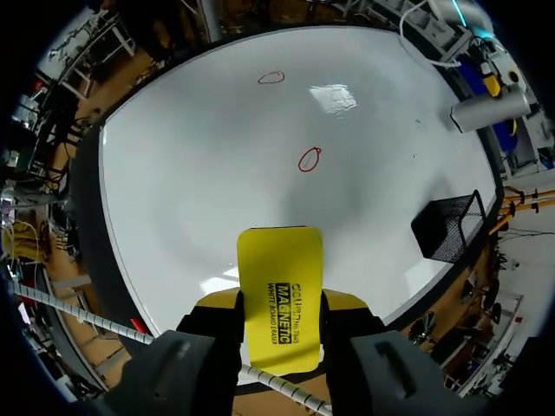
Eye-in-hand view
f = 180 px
The camera is separated from the point at (179, 352) by 41mm.
The camera's distance to the point at (394, 230) comes out to 221mm.
Measured from the camera, the point at (403, 266) is 217mm away.
The depth of the point at (305, 76) is 235mm.
The estimated distance from the point at (403, 266) to the point at (394, 230) is 58mm.
Measured point to point, the point at (225, 254) and the point at (173, 122) are 219mm apart.
Judging by eye, the point at (349, 267) is 216mm from the camera.
The straight-line distance between the point at (179, 352) and the point at (305, 76) is 339mm.
